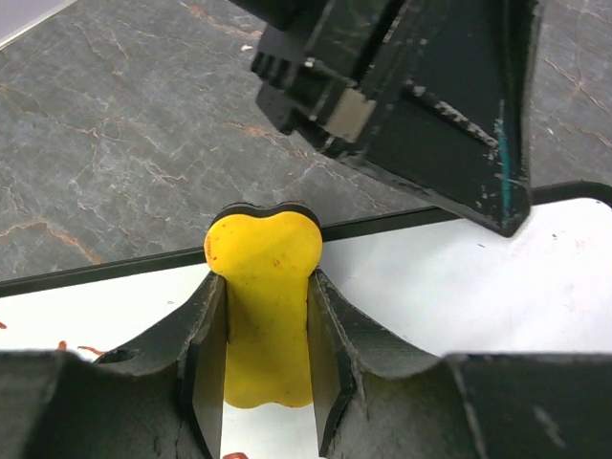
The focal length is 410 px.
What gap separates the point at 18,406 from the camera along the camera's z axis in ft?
0.100

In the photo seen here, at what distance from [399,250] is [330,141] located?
0.244 ft

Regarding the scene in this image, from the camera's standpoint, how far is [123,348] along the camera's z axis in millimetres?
76

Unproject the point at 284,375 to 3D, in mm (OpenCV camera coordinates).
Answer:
(-7, 49, 138)

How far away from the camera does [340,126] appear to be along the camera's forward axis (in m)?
0.092

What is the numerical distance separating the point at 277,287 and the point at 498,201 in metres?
0.076

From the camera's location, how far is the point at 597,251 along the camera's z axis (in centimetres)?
16.8

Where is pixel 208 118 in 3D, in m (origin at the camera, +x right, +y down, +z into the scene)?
(-0.086, -0.099, 0.360)

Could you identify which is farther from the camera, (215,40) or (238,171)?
(215,40)

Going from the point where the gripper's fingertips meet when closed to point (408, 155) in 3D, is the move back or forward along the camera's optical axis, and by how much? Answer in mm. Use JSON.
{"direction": "back", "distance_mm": 35}

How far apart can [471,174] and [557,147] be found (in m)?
0.254

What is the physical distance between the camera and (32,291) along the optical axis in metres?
0.151

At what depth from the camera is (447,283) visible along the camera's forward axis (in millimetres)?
166

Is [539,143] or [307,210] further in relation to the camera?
[539,143]

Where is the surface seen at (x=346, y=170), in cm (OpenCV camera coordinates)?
(3.2, -4.7, 33.4)

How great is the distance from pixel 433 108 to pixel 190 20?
1.226 ft

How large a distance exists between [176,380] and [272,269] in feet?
0.240

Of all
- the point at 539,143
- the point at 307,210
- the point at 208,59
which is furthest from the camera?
the point at 208,59

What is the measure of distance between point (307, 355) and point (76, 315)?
0.292 feet

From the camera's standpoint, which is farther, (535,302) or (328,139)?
(535,302)

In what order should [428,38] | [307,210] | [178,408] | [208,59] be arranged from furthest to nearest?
[208,59], [307,210], [428,38], [178,408]

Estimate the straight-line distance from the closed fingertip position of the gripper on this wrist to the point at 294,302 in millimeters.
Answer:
19

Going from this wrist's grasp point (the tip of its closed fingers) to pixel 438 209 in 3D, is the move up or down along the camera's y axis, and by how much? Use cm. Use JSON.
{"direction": "up", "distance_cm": 2.5}

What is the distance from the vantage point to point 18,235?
12.93 inches

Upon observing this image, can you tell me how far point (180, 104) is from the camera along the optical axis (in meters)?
0.367

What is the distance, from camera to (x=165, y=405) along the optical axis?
5.5 centimetres

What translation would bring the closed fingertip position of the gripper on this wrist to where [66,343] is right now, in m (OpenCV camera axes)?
(-0.080, 0.027, 0.005)
